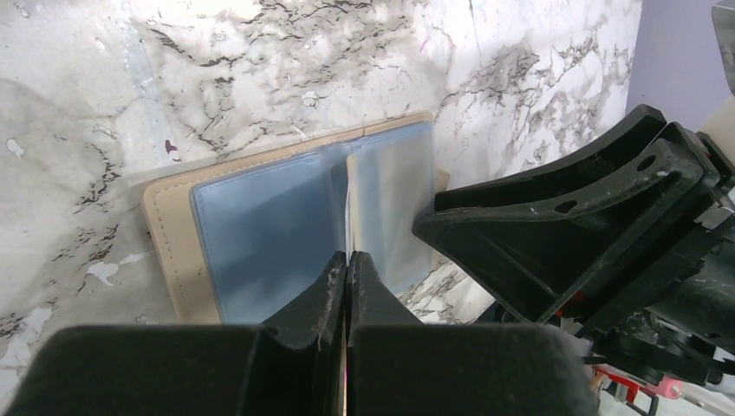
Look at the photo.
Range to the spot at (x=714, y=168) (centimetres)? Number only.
13.3
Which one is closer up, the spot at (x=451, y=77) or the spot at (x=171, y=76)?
spot at (x=171, y=76)
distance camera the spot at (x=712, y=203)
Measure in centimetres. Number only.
12.9
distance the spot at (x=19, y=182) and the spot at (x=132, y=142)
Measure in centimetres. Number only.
3.0
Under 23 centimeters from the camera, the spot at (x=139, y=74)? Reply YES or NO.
YES
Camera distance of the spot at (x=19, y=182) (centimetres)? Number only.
10.4
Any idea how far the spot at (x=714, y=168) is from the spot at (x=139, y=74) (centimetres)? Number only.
19.9
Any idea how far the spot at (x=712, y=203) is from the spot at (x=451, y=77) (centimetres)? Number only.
14.6
